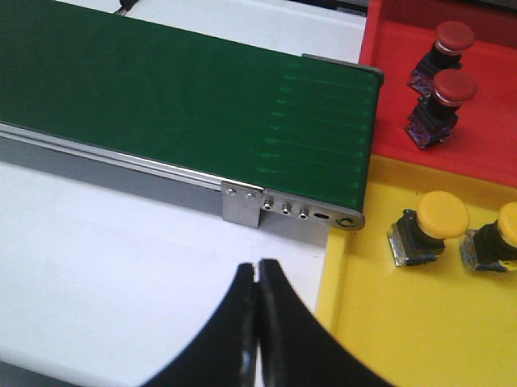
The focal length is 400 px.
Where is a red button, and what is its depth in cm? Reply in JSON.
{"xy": [455, 35], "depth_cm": 38.5}
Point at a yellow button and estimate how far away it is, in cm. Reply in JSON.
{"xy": [442, 214], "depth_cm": 28.9}
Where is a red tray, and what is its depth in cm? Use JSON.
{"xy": [480, 151], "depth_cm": 40.8}
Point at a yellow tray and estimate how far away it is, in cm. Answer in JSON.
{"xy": [433, 324], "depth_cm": 32.2}
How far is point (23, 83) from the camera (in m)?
0.34
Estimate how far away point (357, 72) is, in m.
0.36
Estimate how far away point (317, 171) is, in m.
0.31
